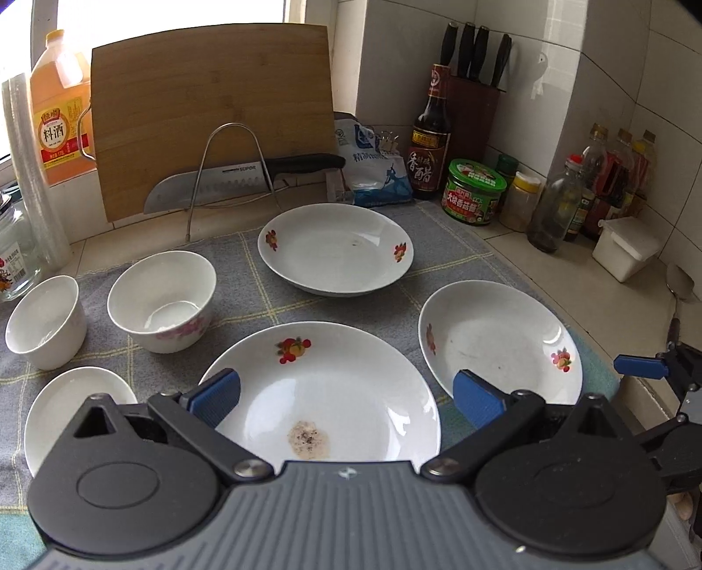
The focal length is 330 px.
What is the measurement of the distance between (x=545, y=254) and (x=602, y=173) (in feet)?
0.703

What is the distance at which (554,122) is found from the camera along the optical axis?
0.428 meters

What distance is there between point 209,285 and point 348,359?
149mm

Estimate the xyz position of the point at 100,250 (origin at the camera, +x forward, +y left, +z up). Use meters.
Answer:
(0.394, 0.380, 0.067)

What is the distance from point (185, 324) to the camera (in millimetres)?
247

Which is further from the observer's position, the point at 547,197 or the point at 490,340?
the point at 547,197

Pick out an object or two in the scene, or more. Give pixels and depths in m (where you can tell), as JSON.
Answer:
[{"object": "oil jug", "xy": [57, 119]}, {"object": "grey-green cloth", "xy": [246, 281], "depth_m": 0.371}, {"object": "white box", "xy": [628, 248]}, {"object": "cutting board", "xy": [211, 114], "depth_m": 0.373}]

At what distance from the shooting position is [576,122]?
41.1 centimetres

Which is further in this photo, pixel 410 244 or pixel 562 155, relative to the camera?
pixel 562 155

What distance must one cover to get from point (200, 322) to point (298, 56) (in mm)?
413

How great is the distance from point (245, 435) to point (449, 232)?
0.417m

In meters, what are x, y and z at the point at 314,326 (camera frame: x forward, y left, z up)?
(0.287, 0.028, -0.029)

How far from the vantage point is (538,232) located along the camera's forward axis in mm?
487

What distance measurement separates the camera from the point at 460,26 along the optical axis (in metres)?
0.455

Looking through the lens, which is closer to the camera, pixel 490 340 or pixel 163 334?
pixel 163 334

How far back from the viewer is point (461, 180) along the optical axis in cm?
49.1

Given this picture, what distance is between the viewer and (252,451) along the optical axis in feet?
0.725

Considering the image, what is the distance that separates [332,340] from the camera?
0.288m
